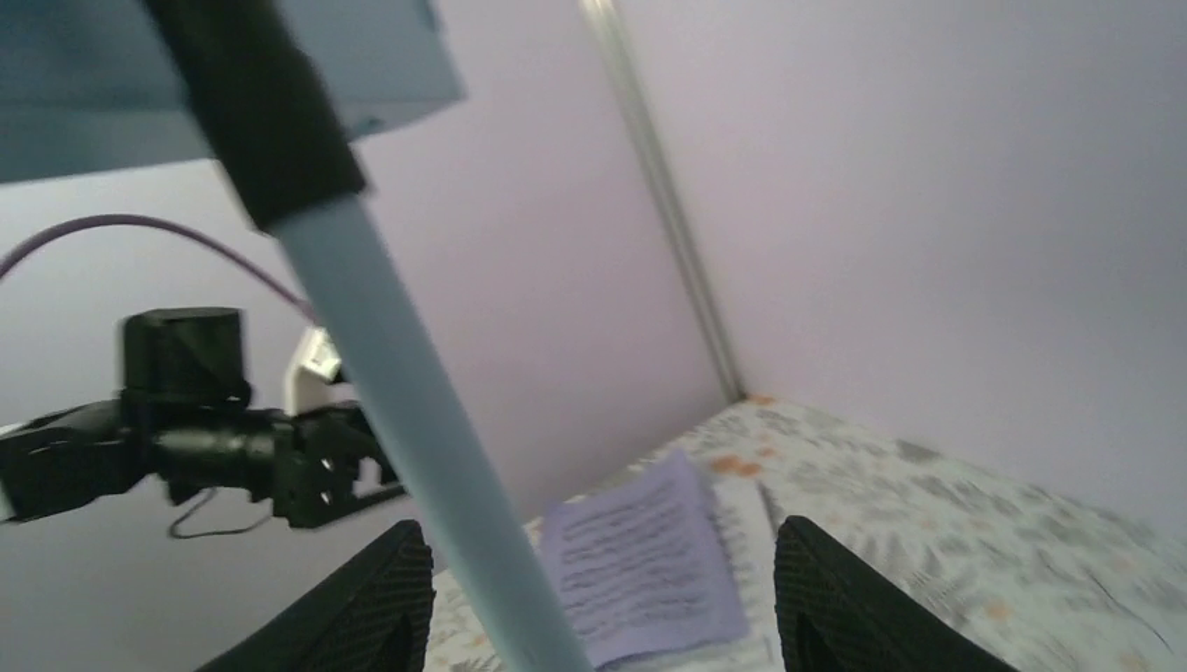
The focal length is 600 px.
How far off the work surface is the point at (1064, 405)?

Approximately 0.095 meters.

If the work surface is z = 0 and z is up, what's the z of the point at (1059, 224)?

Approximately 0.248 meters.

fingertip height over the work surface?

Approximately 0.349 meters.

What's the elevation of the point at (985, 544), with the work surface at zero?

Approximately 0.000 meters.

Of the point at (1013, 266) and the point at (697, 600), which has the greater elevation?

The point at (1013, 266).

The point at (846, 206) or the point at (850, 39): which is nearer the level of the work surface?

The point at (846, 206).

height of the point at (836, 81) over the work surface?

Approximately 0.393 meters.

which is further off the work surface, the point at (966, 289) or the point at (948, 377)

The point at (966, 289).

